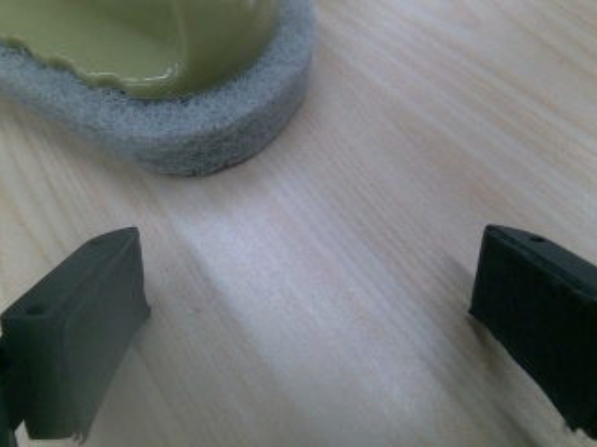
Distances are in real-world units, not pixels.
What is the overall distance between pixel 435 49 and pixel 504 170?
0.177ft

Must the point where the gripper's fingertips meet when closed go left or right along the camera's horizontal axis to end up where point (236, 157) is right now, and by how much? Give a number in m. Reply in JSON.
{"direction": "left", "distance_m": 0.019}

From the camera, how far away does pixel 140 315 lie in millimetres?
95

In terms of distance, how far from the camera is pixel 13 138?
0.397 feet

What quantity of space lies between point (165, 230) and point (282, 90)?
50 mm

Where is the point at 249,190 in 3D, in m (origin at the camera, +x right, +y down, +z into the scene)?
(-0.014, -0.009, 0.116)

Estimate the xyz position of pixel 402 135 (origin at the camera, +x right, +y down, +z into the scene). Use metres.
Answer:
(0.032, -0.028, 0.128)

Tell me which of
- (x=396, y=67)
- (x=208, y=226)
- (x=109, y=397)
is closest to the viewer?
(x=109, y=397)

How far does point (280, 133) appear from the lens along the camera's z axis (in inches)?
4.98

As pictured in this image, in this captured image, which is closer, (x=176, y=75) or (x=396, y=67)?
(x=176, y=75)

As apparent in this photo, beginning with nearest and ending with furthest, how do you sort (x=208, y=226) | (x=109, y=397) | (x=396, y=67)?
1. (x=109, y=397)
2. (x=208, y=226)
3. (x=396, y=67)

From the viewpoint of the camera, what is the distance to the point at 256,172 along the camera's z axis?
0.391ft

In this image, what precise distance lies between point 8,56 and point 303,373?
118mm

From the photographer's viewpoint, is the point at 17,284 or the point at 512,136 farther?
the point at 512,136

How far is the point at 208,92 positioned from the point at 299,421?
83mm

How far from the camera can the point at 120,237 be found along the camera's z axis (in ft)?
0.26

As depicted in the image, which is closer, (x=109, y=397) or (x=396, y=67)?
(x=109, y=397)

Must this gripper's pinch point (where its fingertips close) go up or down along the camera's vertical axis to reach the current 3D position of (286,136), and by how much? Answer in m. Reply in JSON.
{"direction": "up", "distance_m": 0.033}

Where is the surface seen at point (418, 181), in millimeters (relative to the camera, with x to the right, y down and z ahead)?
(35, -12, 120)

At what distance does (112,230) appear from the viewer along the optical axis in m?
0.11

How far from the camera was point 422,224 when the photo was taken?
114mm

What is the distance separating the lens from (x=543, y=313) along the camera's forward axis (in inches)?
2.84

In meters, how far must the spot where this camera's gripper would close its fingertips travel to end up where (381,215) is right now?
0.02

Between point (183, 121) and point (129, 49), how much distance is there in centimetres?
2.5

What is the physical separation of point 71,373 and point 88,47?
8.6 cm

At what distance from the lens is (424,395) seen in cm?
9.3

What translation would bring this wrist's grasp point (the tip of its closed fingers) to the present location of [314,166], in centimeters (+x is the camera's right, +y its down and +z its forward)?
(0.3, -2.3, 0.8)
